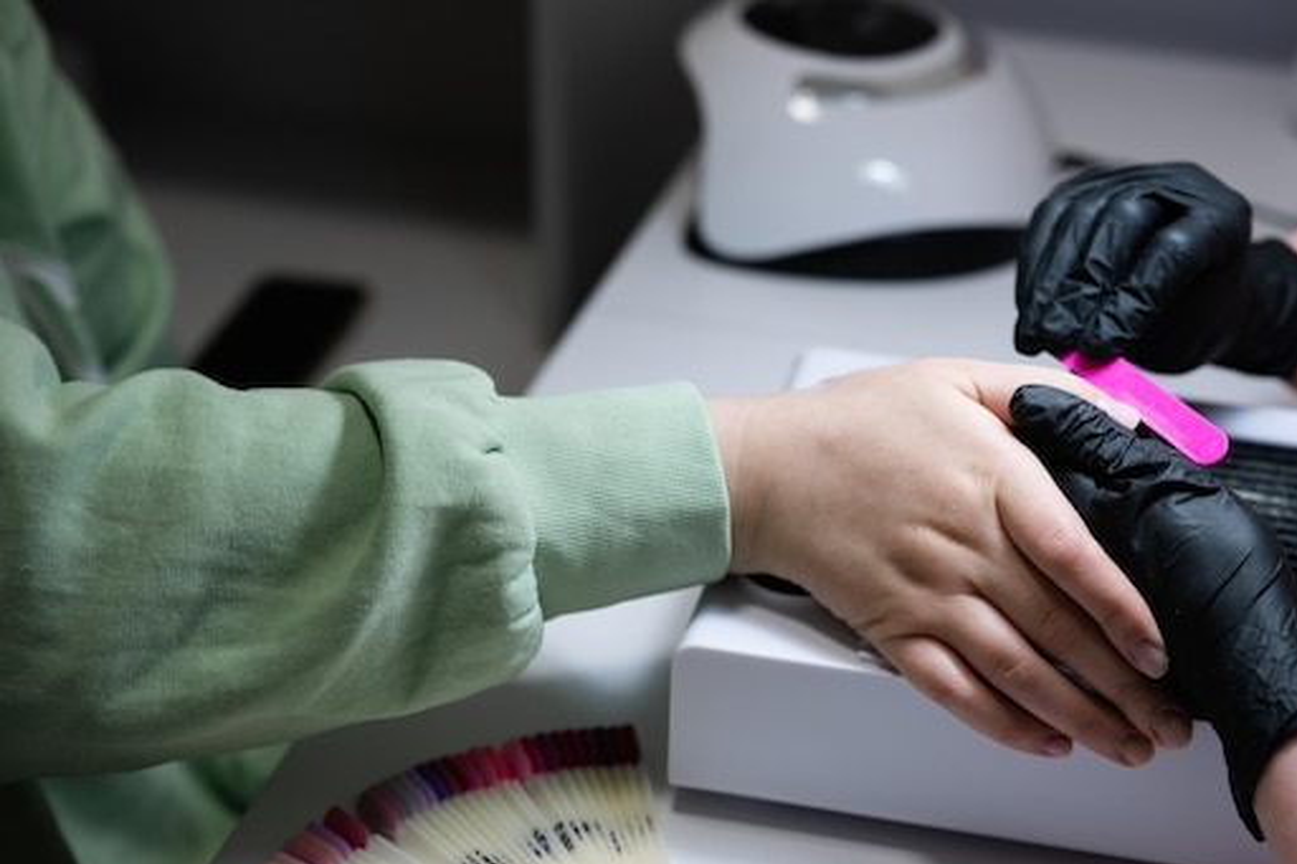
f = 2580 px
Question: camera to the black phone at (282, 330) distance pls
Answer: In camera coordinates, the black phone at (282, 330) has a depth of 149.1cm.

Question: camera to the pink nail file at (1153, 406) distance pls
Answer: In camera coordinates, the pink nail file at (1153, 406) has a depth of 93.5cm.

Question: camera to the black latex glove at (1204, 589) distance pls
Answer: In camera coordinates, the black latex glove at (1204, 589) has a depth of 85.6cm.

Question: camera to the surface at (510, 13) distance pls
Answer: In camera coordinates, the surface at (510, 13) has a depth of 163.1cm.

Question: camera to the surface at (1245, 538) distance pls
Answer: In camera coordinates, the surface at (1245, 538) has a depth of 86.2cm.

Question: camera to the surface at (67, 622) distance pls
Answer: In camera coordinates, the surface at (67, 622) has a depth of 84.5cm.

